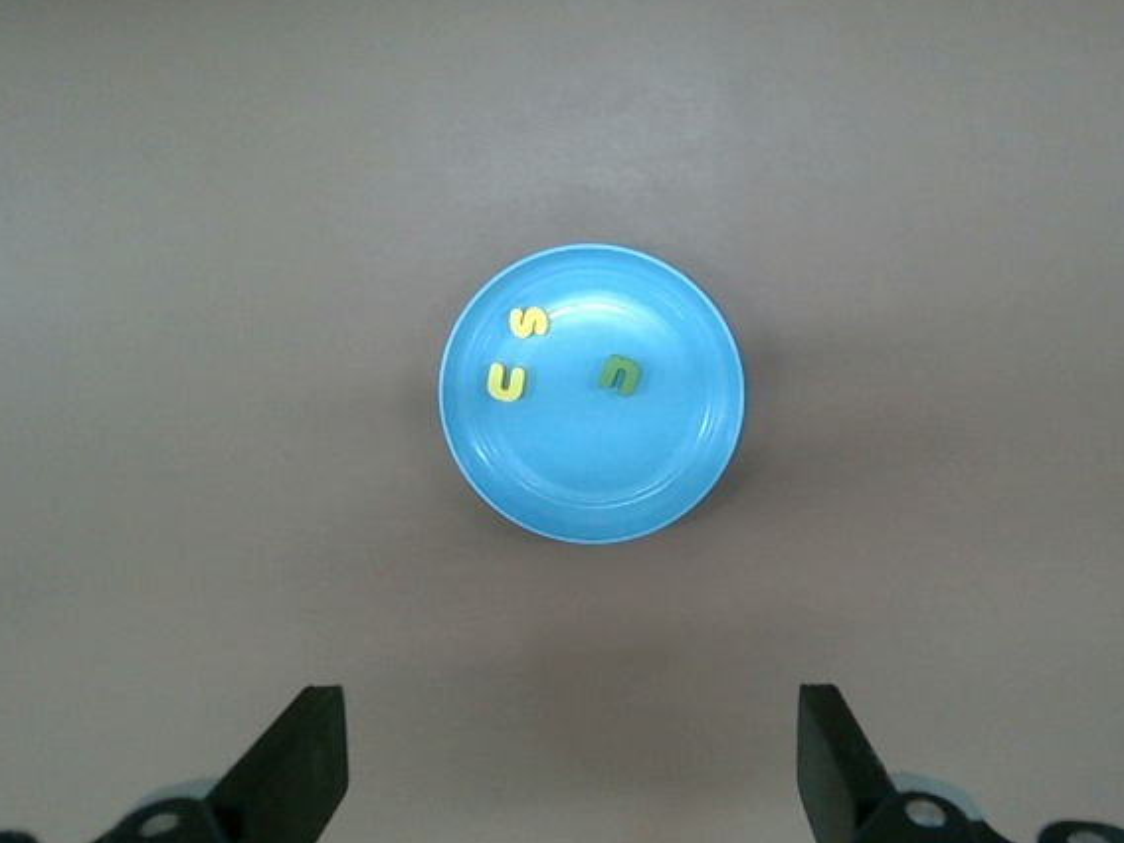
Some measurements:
[request] I'm wondering whether the blue plate is less wide than 30 cm. True or false?
[reply] true
[request] Looking at this photo, what's the depth of the blue plate? In centimetres, please. Reply in plain English.
[reply] It's 52.5 cm away.
